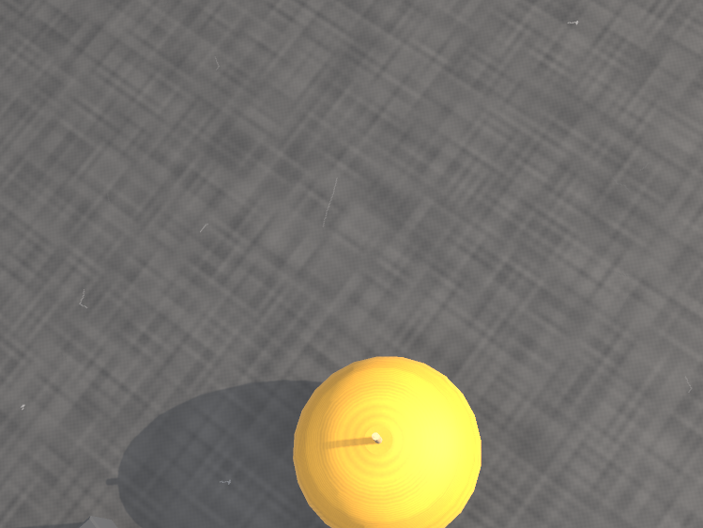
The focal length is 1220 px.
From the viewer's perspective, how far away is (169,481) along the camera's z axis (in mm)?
480

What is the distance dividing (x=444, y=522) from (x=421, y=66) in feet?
0.633

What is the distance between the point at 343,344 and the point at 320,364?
0.012 metres

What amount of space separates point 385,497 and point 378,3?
220 mm

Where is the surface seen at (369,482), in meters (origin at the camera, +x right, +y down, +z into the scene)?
(0.006, 0.073, 0.410)

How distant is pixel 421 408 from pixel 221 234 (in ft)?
0.431

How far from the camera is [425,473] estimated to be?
0.411m

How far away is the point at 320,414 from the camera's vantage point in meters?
0.423

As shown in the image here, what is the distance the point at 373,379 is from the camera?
0.423 meters

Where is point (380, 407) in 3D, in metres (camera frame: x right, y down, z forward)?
(0.010, 0.049, 0.415)

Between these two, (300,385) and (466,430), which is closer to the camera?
(466,430)

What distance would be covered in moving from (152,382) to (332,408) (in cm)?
10.1

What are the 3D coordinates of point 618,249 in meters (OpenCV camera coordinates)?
(0.105, -0.006, 0.482)

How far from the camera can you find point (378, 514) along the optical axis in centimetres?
41.3

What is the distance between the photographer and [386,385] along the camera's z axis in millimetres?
420

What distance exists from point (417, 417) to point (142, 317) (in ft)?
0.459

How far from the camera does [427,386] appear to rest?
0.423 metres

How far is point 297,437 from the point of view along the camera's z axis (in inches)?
17.04

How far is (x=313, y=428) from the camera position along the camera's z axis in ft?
1.388

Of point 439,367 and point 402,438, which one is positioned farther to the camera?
point 439,367
